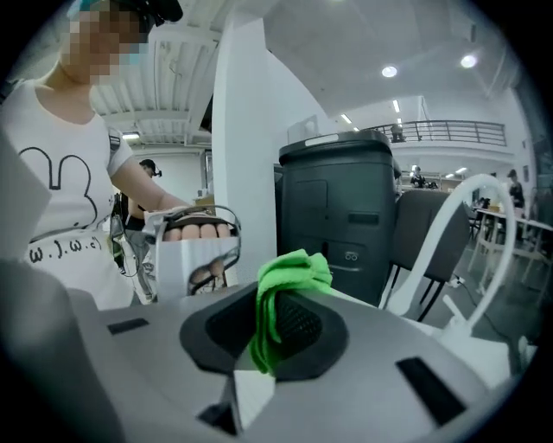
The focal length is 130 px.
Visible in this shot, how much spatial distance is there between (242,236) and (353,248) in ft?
1.520

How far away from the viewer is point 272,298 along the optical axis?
3.54 inches

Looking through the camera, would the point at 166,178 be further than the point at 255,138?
Yes

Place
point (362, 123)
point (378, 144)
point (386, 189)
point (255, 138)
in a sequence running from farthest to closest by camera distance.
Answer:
point (362, 123), point (255, 138), point (386, 189), point (378, 144)

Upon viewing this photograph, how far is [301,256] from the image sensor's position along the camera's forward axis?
0.297ft

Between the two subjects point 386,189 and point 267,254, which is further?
point 267,254

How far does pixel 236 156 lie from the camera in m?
0.479

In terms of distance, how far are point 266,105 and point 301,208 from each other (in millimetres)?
536

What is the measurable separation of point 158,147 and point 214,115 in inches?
121.37

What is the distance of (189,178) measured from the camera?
2.823m

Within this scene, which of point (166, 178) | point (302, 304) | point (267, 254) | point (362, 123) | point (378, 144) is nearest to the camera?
point (302, 304)

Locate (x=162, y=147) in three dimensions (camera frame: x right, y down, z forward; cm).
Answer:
(-249.0, -168.2, 225.7)

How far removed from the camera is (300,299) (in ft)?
0.241

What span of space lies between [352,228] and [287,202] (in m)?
0.322

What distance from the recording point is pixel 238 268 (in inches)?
21.62

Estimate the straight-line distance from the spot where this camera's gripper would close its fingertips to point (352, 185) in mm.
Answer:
493

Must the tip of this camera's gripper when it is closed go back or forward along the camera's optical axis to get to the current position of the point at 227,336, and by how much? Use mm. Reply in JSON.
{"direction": "back", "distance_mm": 43}

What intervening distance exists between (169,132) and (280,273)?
11.562ft

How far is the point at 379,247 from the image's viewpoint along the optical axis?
41.6cm

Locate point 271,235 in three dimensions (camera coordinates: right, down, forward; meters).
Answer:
(0.008, 0.076, 0.643)

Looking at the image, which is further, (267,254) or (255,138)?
(267,254)

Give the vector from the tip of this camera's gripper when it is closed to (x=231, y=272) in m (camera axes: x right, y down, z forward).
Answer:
(-0.172, 0.188, 0.457)

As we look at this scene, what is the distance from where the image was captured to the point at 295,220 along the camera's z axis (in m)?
0.624

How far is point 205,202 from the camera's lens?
1.410 metres

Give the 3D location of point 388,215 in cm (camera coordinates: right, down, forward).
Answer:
(44.8, -2.1, 39.5)

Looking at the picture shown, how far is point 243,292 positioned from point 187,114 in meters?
2.912

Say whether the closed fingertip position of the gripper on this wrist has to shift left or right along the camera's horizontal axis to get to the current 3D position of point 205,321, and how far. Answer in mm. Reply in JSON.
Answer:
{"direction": "left", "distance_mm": 24}
